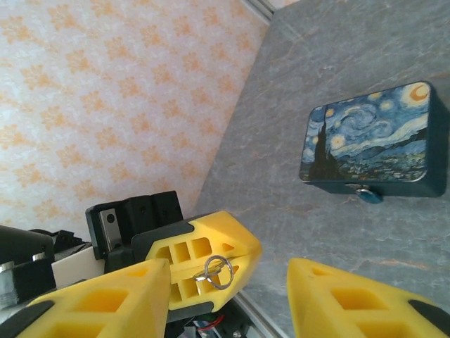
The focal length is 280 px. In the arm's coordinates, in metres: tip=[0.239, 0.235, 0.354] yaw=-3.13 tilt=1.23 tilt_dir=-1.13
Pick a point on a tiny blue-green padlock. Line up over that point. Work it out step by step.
Tiny blue-green padlock: at (368, 194)
Going straight down, the gripper lands: right of the picture
Gap right in the picture: about -0.063 m
Gap up in the picture: about 0.154 m
Picture right, in the arm's axes = (cos(yaw), sin(yaw)) = (cos(-3.13), sin(-3.13)) = (-1.000, -0.012)
Picture up, in the arm's axes = (-sin(yaw), cos(yaw)) = (0.012, -1.000)
Move = gap right * picture right + gap up * picture up = -0.063 * (-1.000, -0.012) + 0.154 * (0.012, -1.000) = (0.065, -0.153) m
Goal = tip + move = (0.239, 0.235) + (0.065, -0.153) = (0.304, 0.082) m
Length of the move = sqrt(0.065^2 + (-0.153)^2) = 0.166 m
Lined up already (within 0.02 m)? 0.166 >= 0.02, so no
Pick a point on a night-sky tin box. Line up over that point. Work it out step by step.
Night-sky tin box: at (373, 141)
Going straight down, the gripper lands: right of the picture
Gap right in the picture: about -0.020 m
Gap up in the picture: about 0.198 m
Picture right, in the arm's axes = (cos(yaw), sin(yaw)) = (cos(-3.13), sin(-3.13)) = (-1.000, -0.012)
Picture up, in the arm's axes = (-sin(yaw), cos(yaw)) = (0.012, -1.000)
Move = gap right * picture right + gap up * picture up = -0.020 * (-1.000, -0.012) + 0.198 * (0.012, -1.000) = (0.022, -0.198) m
Goal = tip + move = (0.239, 0.235) + (0.022, -0.198) = (0.261, 0.037) m
Length of the move = sqrt(0.022^2 + (-0.198)^2) = 0.199 m
Lined up already (within 0.02 m)? 0.199 >= 0.02, so no
